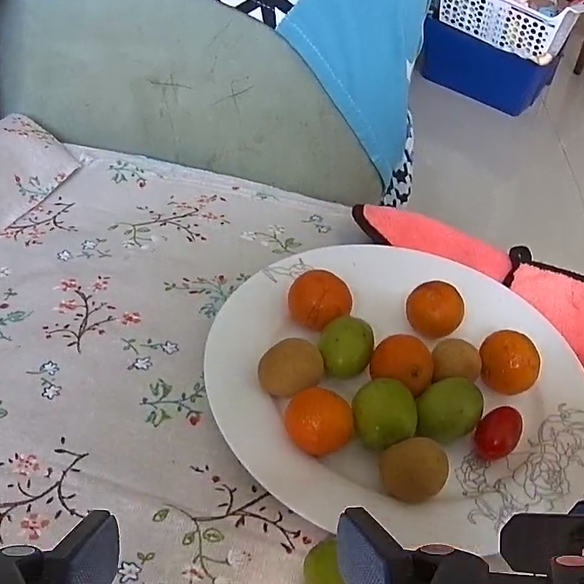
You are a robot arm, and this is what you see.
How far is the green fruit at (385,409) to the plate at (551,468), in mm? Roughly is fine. The distance is about 90 millimetres.
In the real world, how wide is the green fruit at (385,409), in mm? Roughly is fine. I'd estimate 30 millimetres.
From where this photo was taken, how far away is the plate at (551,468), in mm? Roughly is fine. Close to 264 millimetres.
